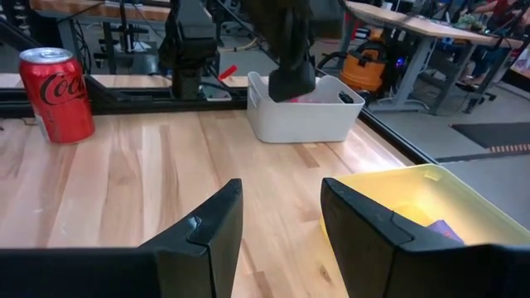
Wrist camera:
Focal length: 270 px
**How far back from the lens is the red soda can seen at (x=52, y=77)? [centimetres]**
33.0 cm

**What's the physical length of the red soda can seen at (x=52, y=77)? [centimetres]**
12.8 cm

